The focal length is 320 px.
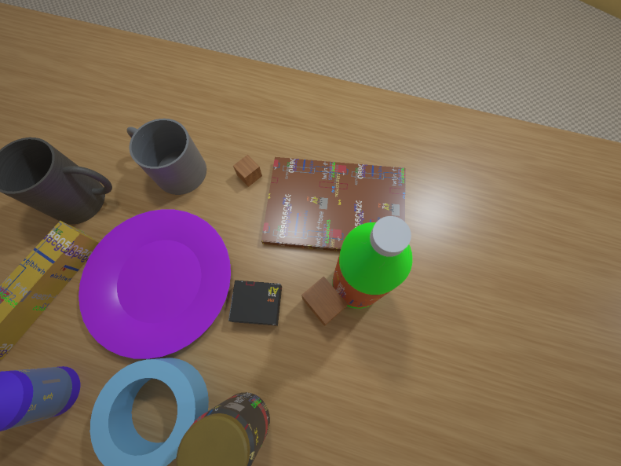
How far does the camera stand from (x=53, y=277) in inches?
16.77

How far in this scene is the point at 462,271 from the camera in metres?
0.453

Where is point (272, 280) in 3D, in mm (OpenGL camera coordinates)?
(-54, -68, -451)

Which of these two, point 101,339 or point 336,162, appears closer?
point 101,339

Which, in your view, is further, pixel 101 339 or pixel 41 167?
pixel 41 167

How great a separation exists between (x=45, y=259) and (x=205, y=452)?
33.2 centimetres

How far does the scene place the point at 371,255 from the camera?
0.891 ft

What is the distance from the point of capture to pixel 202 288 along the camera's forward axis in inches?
17.41

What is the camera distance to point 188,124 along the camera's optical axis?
541mm

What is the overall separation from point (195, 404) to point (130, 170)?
36.7cm

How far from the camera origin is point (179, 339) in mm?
414

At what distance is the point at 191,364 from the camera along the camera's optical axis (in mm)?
416

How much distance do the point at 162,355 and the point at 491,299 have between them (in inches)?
17.50

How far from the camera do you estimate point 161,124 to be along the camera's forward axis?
458 mm

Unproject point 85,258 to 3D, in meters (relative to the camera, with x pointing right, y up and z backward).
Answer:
(-0.322, -0.037, -0.459)

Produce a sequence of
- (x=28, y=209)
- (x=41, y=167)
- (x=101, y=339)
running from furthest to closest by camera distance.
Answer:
(x=28, y=209) > (x=41, y=167) > (x=101, y=339)

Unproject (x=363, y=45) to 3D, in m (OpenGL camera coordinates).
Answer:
(0.300, 1.049, -1.782)

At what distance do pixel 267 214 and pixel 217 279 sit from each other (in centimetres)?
11.5

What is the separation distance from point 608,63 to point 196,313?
242.1 cm

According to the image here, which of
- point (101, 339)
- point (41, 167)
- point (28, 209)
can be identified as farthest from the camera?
point (28, 209)

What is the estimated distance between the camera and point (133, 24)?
6.069ft

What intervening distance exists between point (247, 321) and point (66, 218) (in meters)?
0.309
